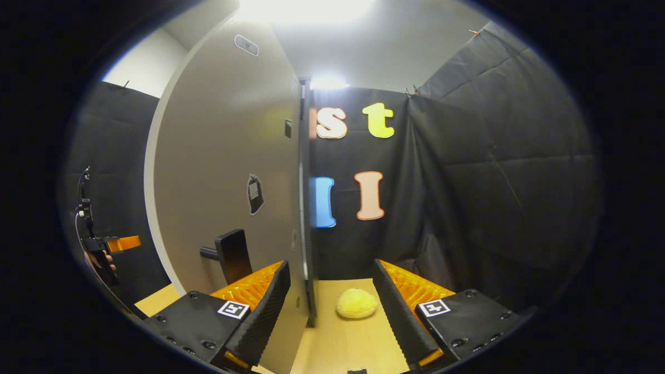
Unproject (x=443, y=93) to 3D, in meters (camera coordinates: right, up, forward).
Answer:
(0.527, 0.501, 0.610)

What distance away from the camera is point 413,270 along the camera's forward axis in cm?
88.2

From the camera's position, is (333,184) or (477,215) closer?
(477,215)

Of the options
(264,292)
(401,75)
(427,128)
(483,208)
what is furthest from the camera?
(401,75)

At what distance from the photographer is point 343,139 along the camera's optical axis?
3.076ft

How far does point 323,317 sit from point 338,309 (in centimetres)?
7.5

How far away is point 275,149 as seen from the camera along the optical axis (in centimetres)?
27.7

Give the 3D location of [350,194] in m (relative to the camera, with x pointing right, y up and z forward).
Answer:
(0.098, -0.044, 0.942)

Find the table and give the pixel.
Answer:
(345, 346)

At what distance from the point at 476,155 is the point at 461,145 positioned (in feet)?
0.324

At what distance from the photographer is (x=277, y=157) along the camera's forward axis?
28.4 centimetres

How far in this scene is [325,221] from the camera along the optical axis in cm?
87.0

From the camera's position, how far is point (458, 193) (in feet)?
2.029

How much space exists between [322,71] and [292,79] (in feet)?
2.929

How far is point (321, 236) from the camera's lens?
89.6 centimetres

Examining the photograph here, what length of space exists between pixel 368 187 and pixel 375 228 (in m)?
0.270

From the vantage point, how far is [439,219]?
766mm

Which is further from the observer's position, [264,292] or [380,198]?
[380,198]
